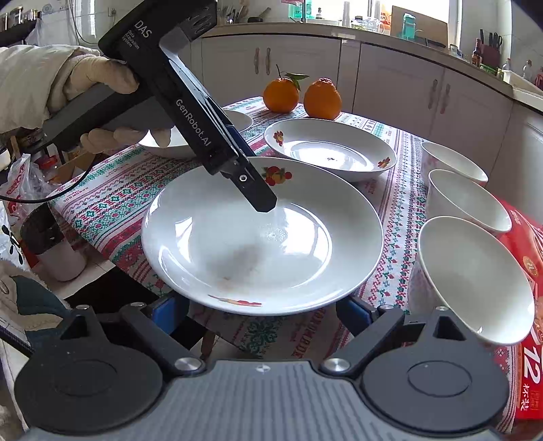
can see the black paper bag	No.
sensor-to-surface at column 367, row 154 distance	13.4 in.
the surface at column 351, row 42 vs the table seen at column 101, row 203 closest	The table seen at column 101, row 203.
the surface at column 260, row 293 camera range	6.2 in.
